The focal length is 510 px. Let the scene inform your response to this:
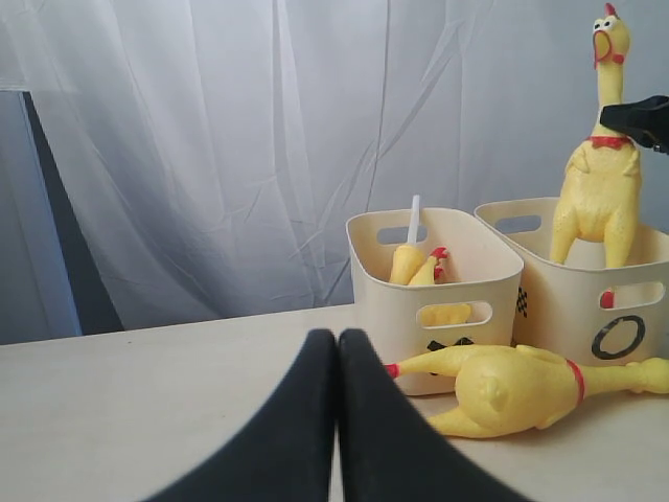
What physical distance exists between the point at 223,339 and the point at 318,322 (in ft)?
0.441

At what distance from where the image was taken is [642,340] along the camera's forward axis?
0.589m

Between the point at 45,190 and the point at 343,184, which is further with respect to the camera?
the point at 45,190

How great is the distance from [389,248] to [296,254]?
216mm

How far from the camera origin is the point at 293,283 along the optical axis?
0.942m

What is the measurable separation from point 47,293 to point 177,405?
23.47 inches

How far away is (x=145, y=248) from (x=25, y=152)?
258mm

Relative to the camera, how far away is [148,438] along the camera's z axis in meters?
0.538

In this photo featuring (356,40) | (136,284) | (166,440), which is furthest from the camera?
(136,284)

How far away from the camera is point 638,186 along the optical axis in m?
0.574

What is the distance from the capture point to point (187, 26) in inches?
30.07

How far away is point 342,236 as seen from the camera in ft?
2.970

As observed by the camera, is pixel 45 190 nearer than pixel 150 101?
No

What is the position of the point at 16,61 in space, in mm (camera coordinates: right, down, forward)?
(-509, -266, 833)

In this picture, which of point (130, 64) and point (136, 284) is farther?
point (136, 284)

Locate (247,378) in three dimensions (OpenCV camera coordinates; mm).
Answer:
(-105, 182, 626)

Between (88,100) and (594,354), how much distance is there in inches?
31.84

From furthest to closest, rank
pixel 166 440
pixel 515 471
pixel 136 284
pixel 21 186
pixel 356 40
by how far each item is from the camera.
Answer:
pixel 136 284
pixel 21 186
pixel 356 40
pixel 166 440
pixel 515 471

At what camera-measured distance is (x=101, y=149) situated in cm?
87.2

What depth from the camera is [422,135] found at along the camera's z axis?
857 millimetres

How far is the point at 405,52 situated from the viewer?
80.2cm

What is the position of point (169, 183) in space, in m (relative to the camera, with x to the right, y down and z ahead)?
(-0.278, -0.075, 0.875)
